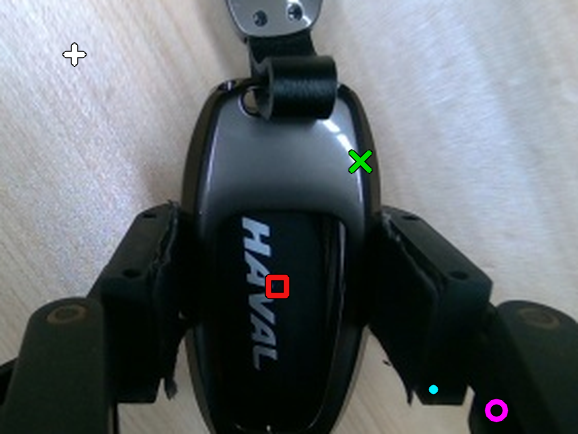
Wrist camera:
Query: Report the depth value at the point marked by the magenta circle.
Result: From the lens, the point marked by the magenta circle is about 6.7 centimetres away.
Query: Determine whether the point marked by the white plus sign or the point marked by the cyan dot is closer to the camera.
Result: Measured from the camera, the closer of the point marked by the white plus sign and the point marked by the cyan dot is the point marked by the cyan dot.
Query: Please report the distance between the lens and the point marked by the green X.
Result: Along the camera's viewing axis, the point marked by the green X is 8.6 centimetres out.
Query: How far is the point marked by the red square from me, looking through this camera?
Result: From the lens, the point marked by the red square is about 8.8 centimetres away.
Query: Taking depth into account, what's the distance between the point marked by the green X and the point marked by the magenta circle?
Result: The segment joining the point marked by the green X and the point marked by the magenta circle has a length of 4.5 centimetres.
